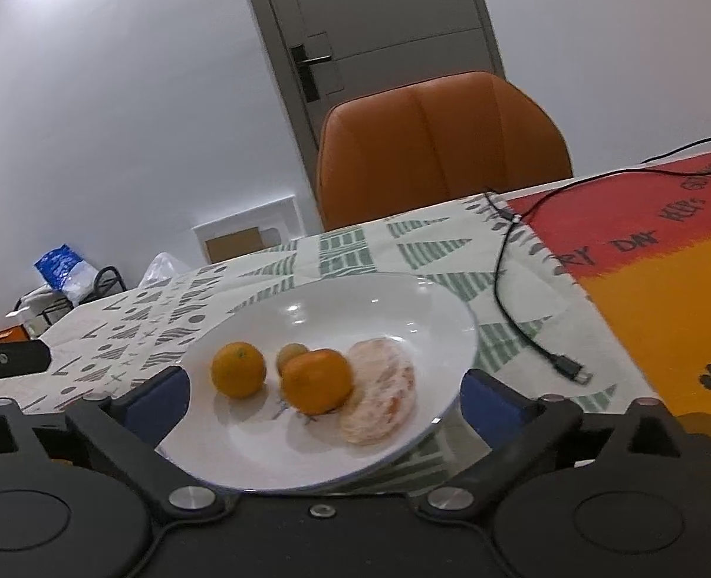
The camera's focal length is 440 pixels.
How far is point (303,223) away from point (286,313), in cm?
152.4
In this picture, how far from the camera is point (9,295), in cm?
197.2
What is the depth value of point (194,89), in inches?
62.9
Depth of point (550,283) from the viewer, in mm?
315
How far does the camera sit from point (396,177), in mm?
801
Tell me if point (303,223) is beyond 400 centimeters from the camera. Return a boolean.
false
